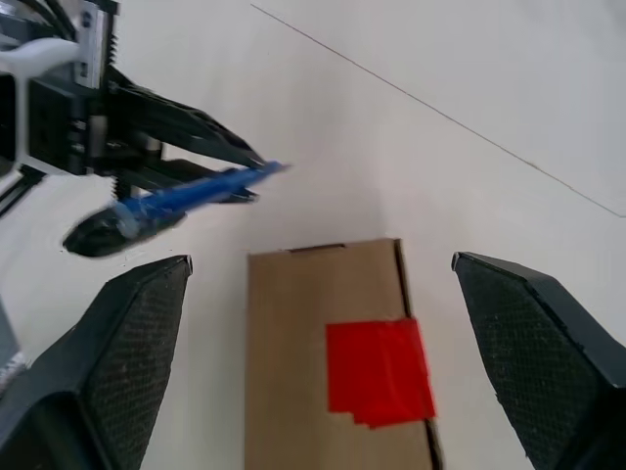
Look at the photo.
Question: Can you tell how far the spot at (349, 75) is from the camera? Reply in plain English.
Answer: Around 39.2cm.

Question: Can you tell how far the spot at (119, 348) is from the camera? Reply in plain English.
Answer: Around 6.3cm.

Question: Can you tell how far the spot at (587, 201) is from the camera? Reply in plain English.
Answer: Around 27.9cm.

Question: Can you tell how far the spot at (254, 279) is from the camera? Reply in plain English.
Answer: Around 22.9cm.

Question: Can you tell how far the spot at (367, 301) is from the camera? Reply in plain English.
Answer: Around 21.2cm.

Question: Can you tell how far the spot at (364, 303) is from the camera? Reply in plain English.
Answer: Around 21.2cm.

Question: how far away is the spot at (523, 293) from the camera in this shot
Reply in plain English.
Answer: It's roughly 7.2cm from the lens.

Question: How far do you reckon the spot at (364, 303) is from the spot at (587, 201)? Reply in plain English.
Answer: Around 19.8cm, point to point.

